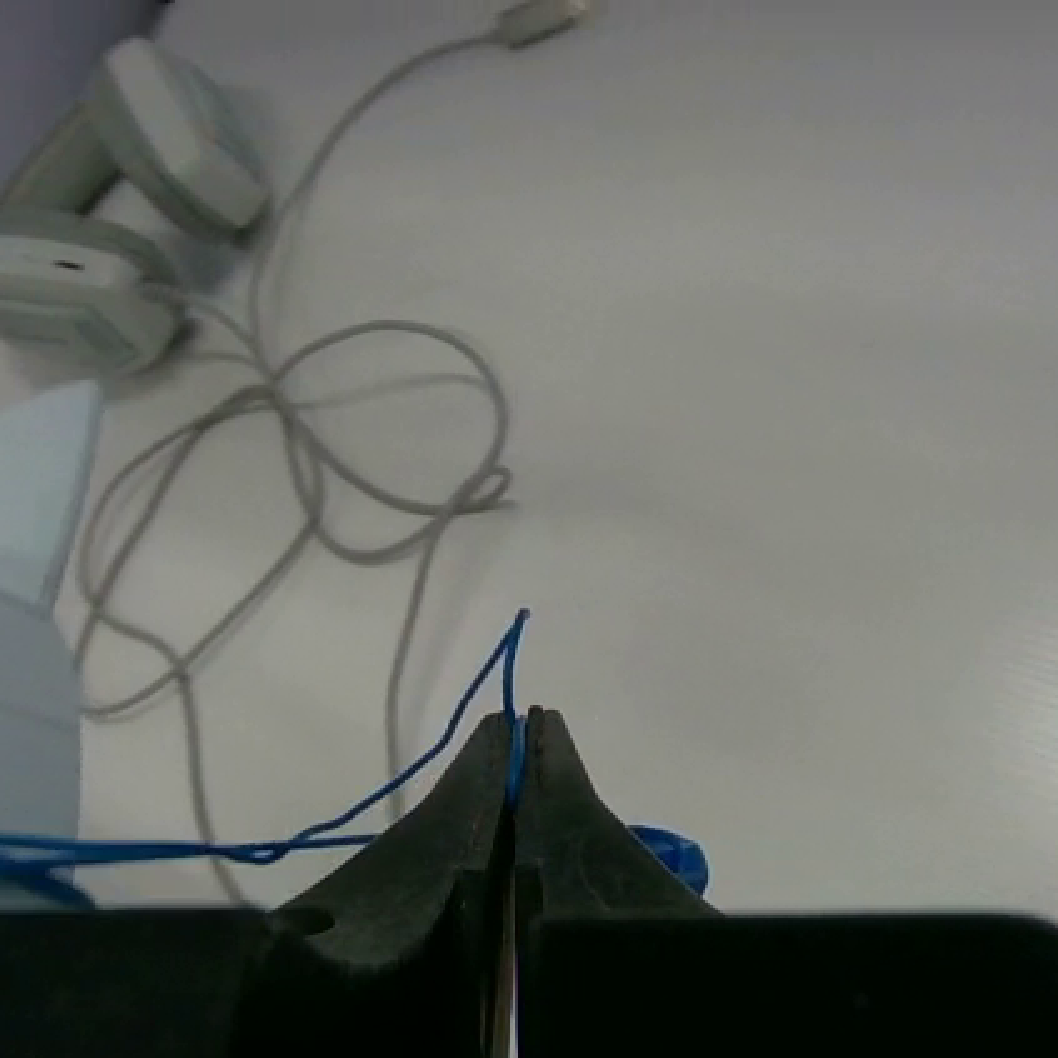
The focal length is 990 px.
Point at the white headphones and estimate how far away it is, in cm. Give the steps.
Pixel: (58, 276)
Edges: (30, 346), (214, 83)
Size in pixels = √((214 − 30)² + (346 − 83)²) = 321 px
Actual size ≈ 16.8 cm
Distance = focal length × actual size ÷ size in pixels = 990 × 16.8 ÷ 321 = 51.8 cm
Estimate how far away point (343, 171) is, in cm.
54.3
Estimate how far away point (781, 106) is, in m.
0.435
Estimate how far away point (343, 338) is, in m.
0.498
